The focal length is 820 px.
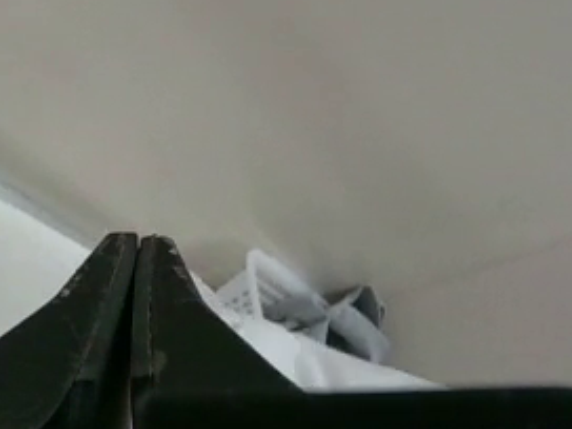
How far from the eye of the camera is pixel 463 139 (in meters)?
0.76

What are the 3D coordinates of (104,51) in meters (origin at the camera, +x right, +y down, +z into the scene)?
(-0.132, -0.118, 0.580)

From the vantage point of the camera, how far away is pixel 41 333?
0.10 metres

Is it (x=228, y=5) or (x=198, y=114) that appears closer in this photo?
(x=228, y=5)

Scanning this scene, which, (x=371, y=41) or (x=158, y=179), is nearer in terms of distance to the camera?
(x=371, y=41)

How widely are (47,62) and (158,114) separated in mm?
109

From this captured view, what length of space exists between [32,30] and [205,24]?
12.2 cm

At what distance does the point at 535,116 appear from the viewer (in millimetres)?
741

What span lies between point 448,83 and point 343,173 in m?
0.14

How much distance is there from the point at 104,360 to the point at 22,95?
21.84 inches

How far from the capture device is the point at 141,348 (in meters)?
0.09

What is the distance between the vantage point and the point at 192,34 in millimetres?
581

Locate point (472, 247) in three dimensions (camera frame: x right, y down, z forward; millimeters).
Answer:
(200, 34, 940)

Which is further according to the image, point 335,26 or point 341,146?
point 341,146

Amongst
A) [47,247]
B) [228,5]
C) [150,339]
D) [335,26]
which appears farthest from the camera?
[47,247]

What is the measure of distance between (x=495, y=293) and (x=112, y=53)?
22.22 inches

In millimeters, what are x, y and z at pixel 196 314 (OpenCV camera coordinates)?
(-11, 12, 103)

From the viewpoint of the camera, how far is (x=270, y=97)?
658mm

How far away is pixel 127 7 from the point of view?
0.55 metres

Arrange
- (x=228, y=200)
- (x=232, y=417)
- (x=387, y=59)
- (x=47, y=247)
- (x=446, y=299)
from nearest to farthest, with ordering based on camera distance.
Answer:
1. (x=232, y=417)
2. (x=387, y=59)
3. (x=47, y=247)
4. (x=228, y=200)
5. (x=446, y=299)

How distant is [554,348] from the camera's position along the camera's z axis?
92.0cm

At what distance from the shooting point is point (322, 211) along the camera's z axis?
832mm

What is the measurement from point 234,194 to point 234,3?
0.25m
